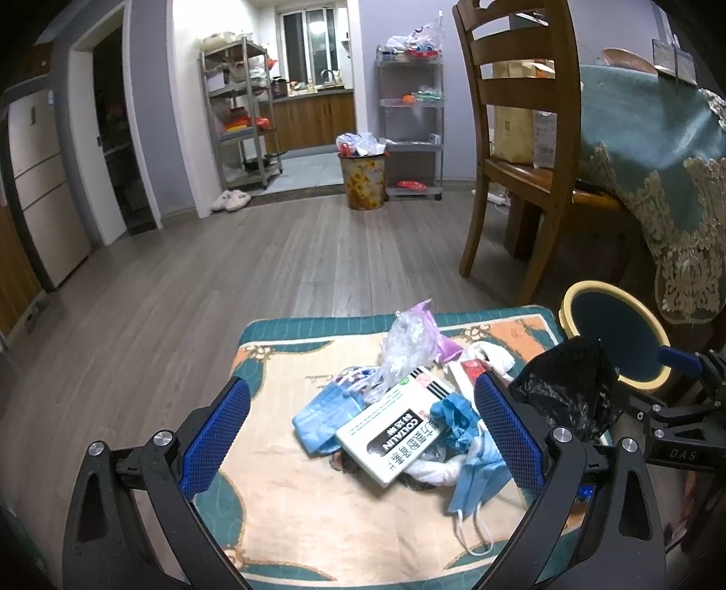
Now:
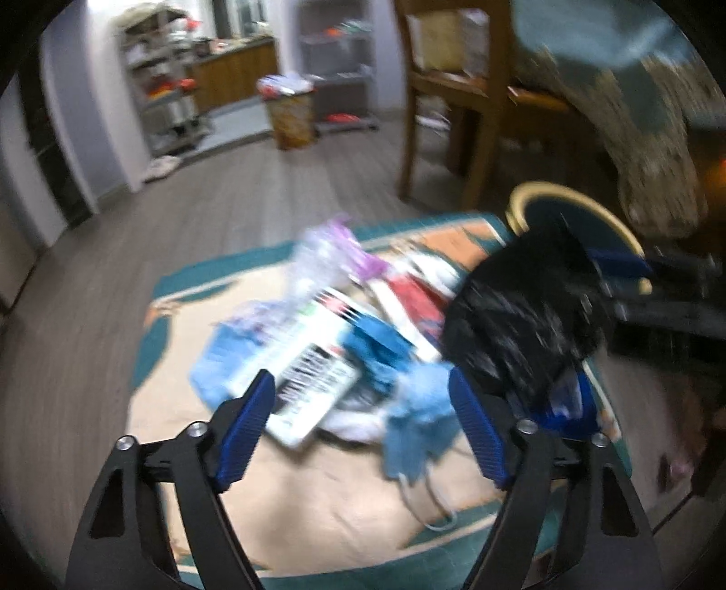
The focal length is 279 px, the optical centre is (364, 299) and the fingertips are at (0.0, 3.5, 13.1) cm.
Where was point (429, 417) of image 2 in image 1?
[493, 466]
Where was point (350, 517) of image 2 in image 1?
[412, 542]
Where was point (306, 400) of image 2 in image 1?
[402, 450]
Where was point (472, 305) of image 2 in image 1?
[526, 390]
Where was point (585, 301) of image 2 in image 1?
[604, 392]
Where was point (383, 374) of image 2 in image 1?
[462, 436]
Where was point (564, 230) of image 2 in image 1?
[598, 347]
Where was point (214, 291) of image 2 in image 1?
[308, 347]
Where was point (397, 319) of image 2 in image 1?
[467, 394]
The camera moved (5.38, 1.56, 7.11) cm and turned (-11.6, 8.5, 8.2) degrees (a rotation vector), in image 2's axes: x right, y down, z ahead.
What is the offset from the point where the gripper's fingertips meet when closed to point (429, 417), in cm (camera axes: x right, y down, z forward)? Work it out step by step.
In image 1: (493, 466)
Lens distortion: too large to triangulate
Depth by eye ≈ 14.2 cm
Right of the camera ≈ 3.6 cm
Down from the camera ≈ 6.5 cm
From the fingertips = (right, down, depth) − fingertips = (3.6, 6.5, 14.2) − (0.0, 3.5, 13.1) = (3.6, 3.0, 1.1) cm
If I closed now, would that point be between the fingertips? no
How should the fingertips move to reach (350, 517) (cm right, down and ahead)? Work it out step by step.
In image 1: (412, 542)
Lens distortion: too large to triangulate
Depth by eye ≈ 16.3 cm
Right of the camera ≈ -1.0 cm
Down from the camera ≈ 16.4 cm
From the fingertips = (right, down, depth) − fingertips = (-1.0, 16.4, 16.3) − (0.0, 3.5, 13.1) = (-1.0, 12.9, 3.2) cm
If I closed now, would that point be between the fingertips? no
